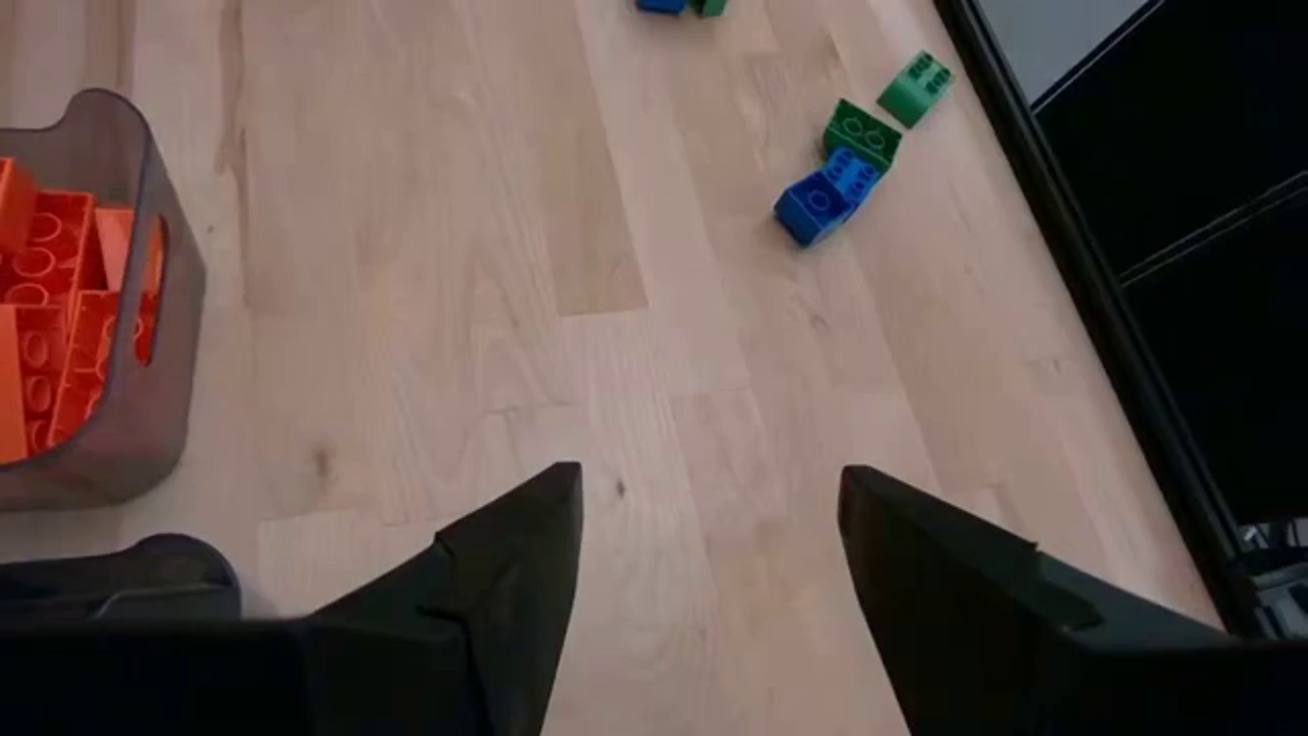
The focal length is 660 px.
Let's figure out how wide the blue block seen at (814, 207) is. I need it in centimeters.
The blue block seen at (814, 207): about 3.9 centimeters.
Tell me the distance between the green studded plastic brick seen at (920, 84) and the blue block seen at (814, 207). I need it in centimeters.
roughly 15.6 centimeters
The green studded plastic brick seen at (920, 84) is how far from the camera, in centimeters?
45.7 centimeters.
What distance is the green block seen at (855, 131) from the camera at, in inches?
About 16.4 inches.
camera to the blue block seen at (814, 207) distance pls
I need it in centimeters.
Maybe 38.6 centimeters.
